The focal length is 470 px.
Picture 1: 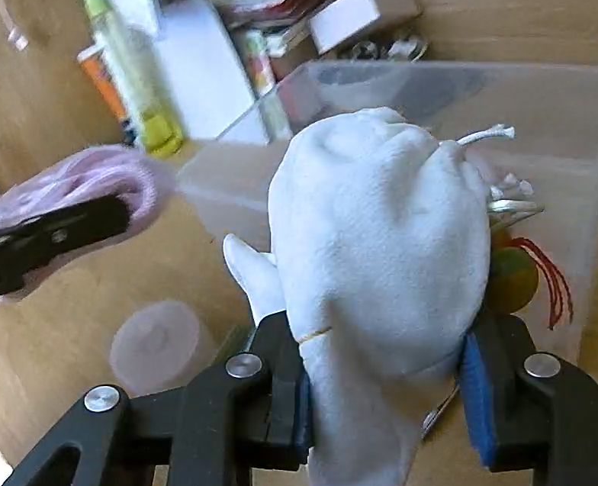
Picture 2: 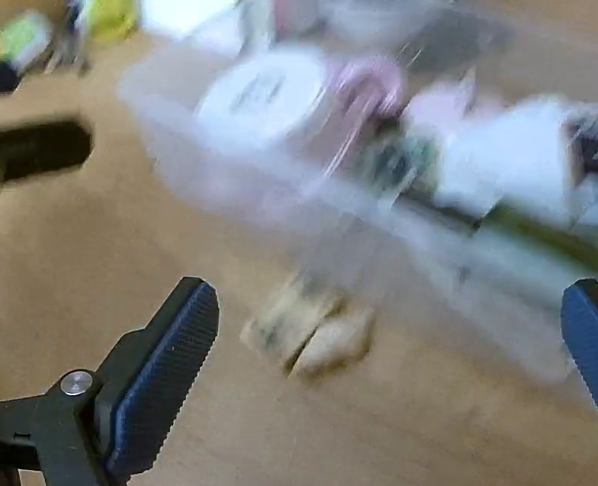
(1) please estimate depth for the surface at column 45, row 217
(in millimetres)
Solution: 250 mm.
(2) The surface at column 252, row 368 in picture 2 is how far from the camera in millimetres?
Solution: 190 mm.
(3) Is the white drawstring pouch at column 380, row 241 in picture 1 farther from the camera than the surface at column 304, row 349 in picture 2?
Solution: No.
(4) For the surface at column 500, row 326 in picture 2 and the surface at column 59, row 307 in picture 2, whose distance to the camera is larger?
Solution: The surface at column 59, row 307 in picture 2.
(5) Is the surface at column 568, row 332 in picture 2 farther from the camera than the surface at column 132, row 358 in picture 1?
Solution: No.
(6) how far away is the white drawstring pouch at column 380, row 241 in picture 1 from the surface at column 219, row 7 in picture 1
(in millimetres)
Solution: 359 mm.
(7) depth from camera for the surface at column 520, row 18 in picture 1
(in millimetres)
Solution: 331 mm.
